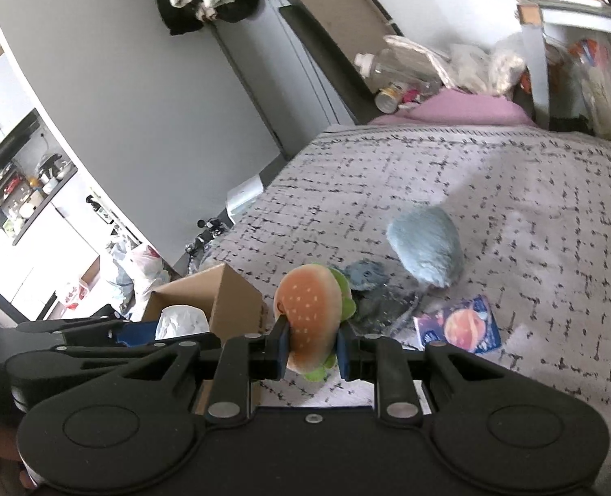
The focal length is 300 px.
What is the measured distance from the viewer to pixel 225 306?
1.077 ft

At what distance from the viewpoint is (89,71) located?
896 mm

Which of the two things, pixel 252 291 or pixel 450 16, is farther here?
pixel 450 16

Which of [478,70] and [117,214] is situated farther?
[117,214]

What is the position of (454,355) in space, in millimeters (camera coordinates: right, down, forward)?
(43, 32, 78)

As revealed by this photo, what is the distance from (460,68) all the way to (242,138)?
4.062 feet

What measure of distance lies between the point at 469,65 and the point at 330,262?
59.7cm

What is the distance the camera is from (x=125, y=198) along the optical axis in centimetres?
120.0

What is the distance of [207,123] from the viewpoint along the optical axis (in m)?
1.40

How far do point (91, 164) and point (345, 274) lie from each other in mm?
1255

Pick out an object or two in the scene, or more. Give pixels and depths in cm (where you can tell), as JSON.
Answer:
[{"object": "plush hamburger", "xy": [312, 307], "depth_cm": 12.5}, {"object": "floor", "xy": [92, 305]}, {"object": "blue plush", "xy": [426, 248], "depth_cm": 28.2}]

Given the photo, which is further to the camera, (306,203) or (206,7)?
(206,7)

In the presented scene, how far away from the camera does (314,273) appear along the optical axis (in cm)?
13.4

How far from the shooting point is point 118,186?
3.816ft

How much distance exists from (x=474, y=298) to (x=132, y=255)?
144.9 cm

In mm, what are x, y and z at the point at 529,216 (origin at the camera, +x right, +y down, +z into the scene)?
(272, -39, 296)

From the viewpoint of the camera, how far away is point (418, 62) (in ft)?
2.02

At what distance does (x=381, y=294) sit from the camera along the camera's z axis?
11.90 inches
